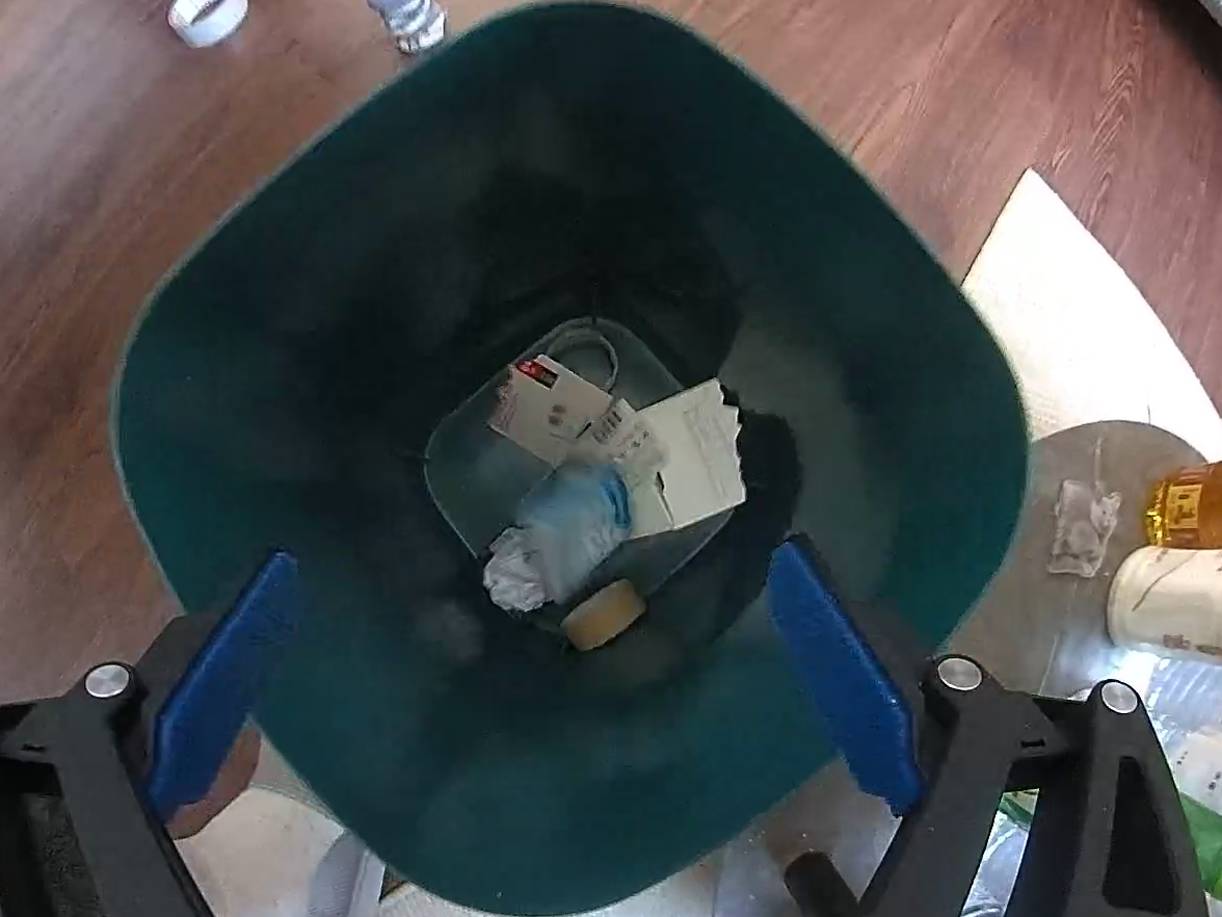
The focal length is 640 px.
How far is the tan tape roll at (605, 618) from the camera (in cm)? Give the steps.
True size ≈ 5.1 cm
Edges: (569, 640), (638, 594)
Size in the image = √((638 − 569)² + (640 − 594)²) = 83 px
Distance from the camera = focal length × true size / size in the image = 640 × 5.1 / 83 = 39.3 cm
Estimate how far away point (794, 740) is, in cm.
14.6
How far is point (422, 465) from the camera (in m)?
0.427
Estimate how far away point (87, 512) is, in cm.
46.0
